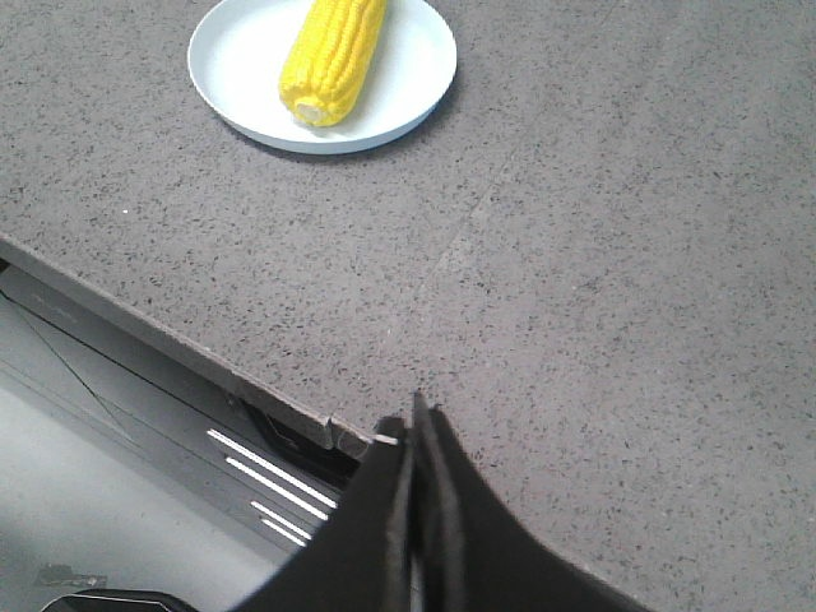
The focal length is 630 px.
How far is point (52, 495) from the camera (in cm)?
113.7
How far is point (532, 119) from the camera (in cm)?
44.0
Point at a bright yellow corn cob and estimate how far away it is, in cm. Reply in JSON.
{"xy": [329, 56], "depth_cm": 39.5}
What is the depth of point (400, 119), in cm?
42.3
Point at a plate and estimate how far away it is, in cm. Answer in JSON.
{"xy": [242, 41], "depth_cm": 46.4}
